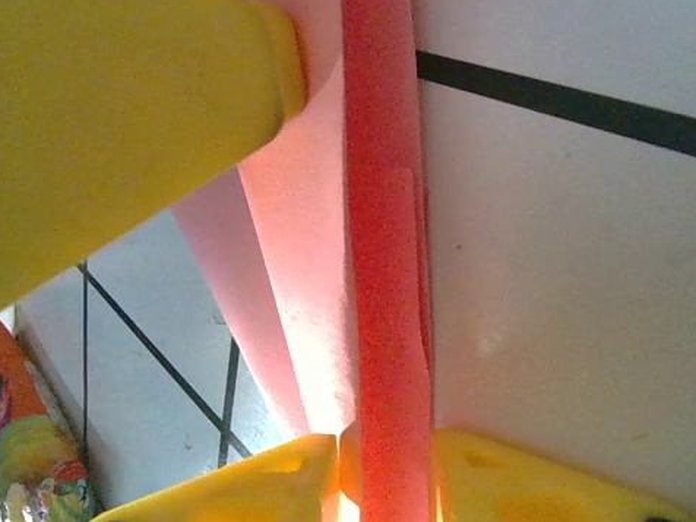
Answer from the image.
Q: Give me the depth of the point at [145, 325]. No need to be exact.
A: about 183 mm
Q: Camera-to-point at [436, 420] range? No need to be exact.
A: about 96 mm
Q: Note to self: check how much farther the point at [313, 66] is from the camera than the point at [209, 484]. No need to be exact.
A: about 21 mm
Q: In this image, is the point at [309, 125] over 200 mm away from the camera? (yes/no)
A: no
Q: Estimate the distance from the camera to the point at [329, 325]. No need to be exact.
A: about 106 mm
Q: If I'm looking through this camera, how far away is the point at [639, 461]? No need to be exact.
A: about 71 mm
